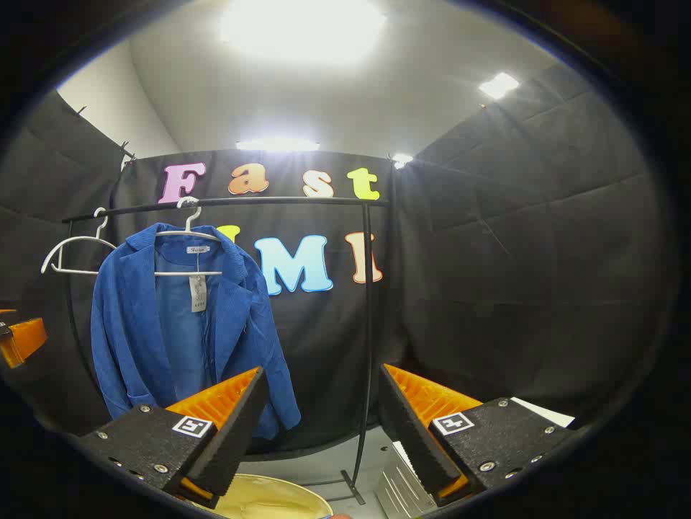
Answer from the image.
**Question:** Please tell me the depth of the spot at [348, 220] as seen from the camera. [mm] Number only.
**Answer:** 1191

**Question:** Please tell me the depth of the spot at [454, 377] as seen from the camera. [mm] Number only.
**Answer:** 791

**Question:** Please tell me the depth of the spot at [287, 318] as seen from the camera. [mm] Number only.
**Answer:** 960

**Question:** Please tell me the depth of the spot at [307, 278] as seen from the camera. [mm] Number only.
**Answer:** 1031

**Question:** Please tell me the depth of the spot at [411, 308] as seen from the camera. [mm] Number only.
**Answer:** 1109

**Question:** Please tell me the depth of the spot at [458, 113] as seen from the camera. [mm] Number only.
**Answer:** 1876

